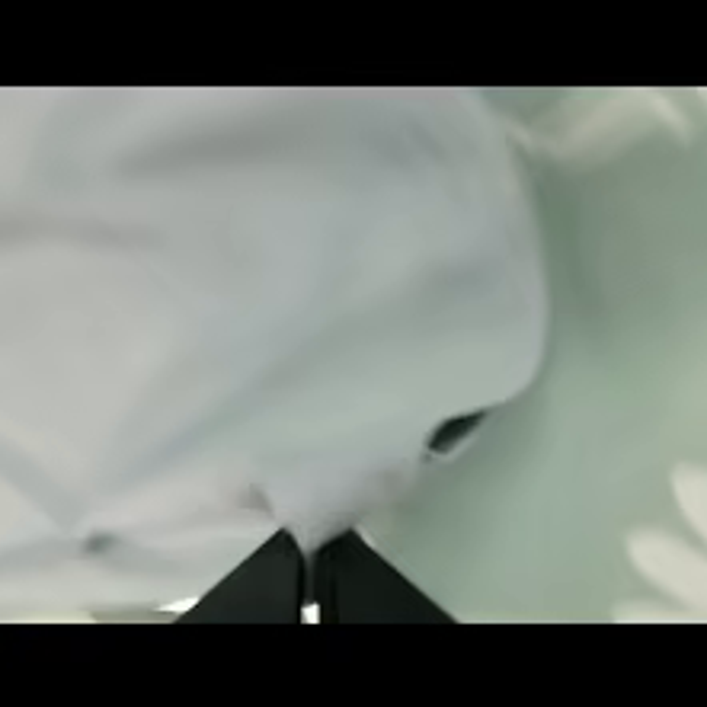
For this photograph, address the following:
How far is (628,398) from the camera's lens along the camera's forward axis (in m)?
0.169

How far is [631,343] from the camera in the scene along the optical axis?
164 mm

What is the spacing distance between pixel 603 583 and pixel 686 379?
0.059 m

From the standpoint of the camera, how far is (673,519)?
174 mm

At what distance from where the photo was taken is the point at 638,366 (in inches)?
6.52

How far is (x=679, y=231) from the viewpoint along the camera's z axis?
0.498ft

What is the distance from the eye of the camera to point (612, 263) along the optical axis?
0.525 feet

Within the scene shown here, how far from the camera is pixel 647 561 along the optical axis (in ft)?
0.589

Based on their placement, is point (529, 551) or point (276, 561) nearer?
point (276, 561)

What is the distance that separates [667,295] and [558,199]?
3.0cm

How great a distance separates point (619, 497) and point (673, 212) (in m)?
0.068

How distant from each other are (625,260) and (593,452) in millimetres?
47

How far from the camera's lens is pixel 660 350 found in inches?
6.38

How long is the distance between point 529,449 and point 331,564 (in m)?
0.059

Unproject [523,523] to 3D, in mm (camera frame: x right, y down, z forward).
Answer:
(44, 44, 192)

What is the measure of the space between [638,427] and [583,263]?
0.130 feet

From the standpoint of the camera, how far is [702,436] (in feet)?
0.540

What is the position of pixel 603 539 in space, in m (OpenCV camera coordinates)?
(0.061, 0.046, 0.183)

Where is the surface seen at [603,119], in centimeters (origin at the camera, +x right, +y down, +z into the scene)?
(4.8, -4.5, 14.9)
